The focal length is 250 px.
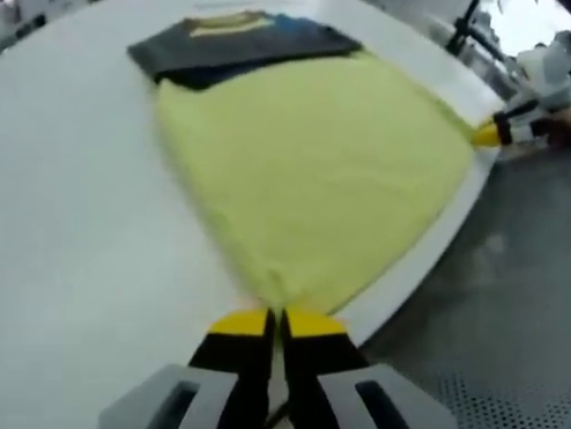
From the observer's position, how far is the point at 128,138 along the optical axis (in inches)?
6.62

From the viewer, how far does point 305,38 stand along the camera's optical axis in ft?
0.986

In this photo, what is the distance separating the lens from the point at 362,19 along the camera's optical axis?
477 millimetres

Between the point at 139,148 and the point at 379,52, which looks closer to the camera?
the point at 139,148

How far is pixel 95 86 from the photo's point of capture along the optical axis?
19.5 centimetres

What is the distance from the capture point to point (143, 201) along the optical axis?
14.6 centimetres

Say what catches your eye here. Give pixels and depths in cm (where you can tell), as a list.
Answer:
- yellow garment (312, 177): 17.2 cm
- dark folded garment (243, 44): 26.1 cm
- round white table (35, 224)

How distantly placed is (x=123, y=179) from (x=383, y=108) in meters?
0.266

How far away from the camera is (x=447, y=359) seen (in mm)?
149

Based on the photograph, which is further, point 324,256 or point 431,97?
point 431,97

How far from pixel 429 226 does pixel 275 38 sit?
0.309 m

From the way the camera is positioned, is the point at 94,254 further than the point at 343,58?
No

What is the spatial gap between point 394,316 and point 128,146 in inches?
9.64

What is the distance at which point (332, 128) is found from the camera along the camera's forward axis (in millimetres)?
207

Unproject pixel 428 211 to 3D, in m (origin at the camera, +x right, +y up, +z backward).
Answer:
(0.123, 0.002, -0.187)

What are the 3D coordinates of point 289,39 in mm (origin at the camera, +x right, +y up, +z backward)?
(9, 250, -290)

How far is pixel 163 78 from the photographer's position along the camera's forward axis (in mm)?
193

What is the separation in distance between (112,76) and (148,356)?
0.295 meters
